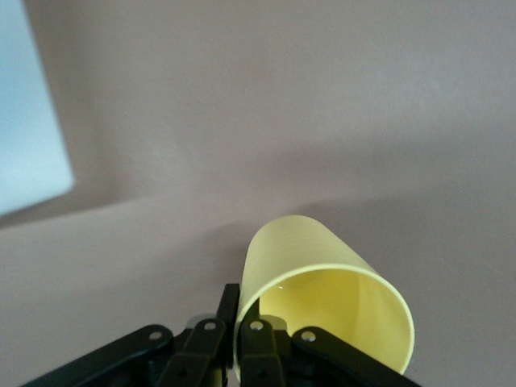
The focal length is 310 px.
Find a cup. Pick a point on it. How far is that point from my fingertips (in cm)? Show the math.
Where the fingertips would meet: pixel (240, 315), depth ~ 16.4 cm
Cup: pixel (322, 298), depth ~ 18.7 cm
Forward = object depth - fingertip depth = 18.7 - 16.4 = 2.3 cm
Right of the fingertips ~ 4.8 cm
Down from the fingertips ~ -0.1 cm
Straight-line distance = sqrt(forward**2 + right**2 + down**2) = sqrt(2.3**2 + 4.8**2 + (-0.1)**2) = 5.3 cm
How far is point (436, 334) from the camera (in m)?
0.278
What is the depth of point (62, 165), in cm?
23.9
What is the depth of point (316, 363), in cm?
10.1
